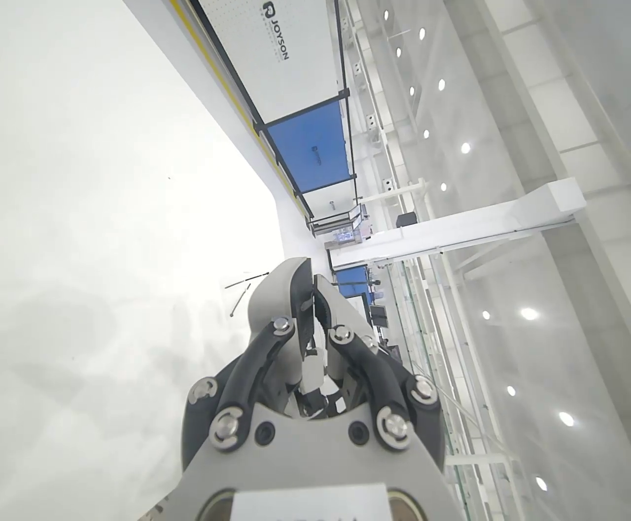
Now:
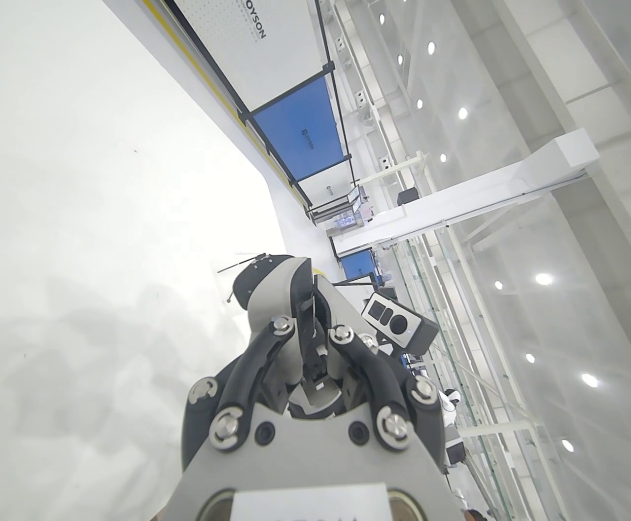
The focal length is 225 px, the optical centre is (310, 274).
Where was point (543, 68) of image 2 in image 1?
[545, 115]
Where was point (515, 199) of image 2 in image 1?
[507, 235]
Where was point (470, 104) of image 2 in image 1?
[472, 141]
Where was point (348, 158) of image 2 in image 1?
[353, 177]
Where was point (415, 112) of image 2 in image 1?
[421, 141]
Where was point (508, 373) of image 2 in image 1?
[488, 403]
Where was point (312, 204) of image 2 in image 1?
[314, 216]
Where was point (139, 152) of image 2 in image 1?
[173, 177]
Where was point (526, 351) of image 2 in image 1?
[508, 383]
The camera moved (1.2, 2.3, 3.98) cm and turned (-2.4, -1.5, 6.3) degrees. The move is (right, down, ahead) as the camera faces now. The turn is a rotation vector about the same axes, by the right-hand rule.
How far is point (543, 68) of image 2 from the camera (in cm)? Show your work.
Same point in image 1: (545, 115)
Lens distortion: too large to triangulate
Estimated depth ≈ 191.2 cm
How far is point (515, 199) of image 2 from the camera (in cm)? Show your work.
Same point in image 1: (507, 235)
Lens distortion: small
With the camera's turn undone = (507, 235) rotated by (2.4, 1.5, -6.3) degrees = (514, 202)
Parallax in y = 202 - 199 = 3 px, too small to triangulate
Estimated depth ≈ 261.3 cm
